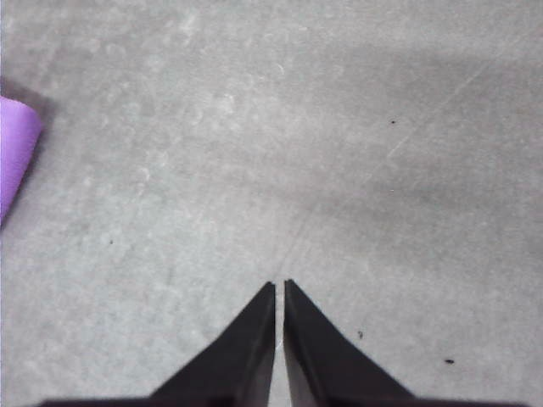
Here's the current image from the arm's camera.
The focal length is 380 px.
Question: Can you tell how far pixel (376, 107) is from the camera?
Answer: About 10.7in.

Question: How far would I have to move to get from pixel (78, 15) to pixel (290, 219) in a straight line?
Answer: About 10.9in.

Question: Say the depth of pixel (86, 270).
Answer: About 11.7in.

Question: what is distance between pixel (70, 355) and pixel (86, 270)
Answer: About 2.5in.

